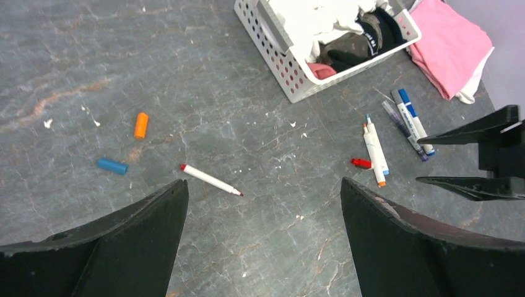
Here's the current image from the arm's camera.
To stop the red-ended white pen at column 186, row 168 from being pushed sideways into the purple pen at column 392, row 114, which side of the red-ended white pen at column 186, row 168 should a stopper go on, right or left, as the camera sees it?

right

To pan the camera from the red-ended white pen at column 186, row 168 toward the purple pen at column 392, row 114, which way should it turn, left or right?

right

